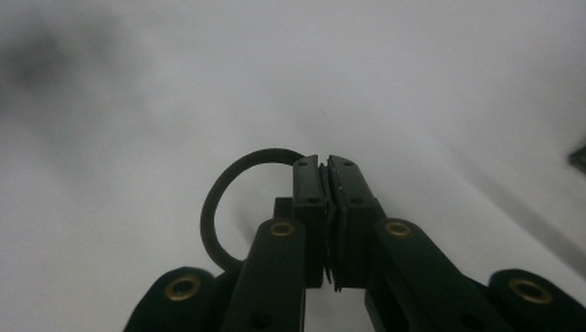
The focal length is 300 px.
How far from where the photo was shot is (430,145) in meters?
0.166

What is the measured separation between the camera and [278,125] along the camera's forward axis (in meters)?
0.177

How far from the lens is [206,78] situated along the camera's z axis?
0.649ft

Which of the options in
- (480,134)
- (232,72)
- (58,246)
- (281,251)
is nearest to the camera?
(281,251)

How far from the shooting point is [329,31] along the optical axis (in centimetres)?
21.4

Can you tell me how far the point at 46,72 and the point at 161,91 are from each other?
88 millimetres

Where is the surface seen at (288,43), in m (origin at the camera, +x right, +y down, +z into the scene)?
(-0.003, -0.086, 0.210)

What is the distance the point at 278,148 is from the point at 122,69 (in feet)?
0.434

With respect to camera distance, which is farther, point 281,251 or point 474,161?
point 474,161

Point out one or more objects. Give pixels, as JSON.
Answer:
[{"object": "thin black ring", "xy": [228, 201]}]

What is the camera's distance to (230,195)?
157 millimetres

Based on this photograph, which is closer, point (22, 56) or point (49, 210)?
point (49, 210)

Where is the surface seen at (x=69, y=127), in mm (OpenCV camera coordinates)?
(-137, -23, 183)

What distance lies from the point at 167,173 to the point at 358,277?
12.3 centimetres

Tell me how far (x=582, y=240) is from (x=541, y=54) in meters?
0.123

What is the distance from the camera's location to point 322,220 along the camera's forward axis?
79 mm

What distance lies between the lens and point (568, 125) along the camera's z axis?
168 mm

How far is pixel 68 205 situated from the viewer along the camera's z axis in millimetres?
158
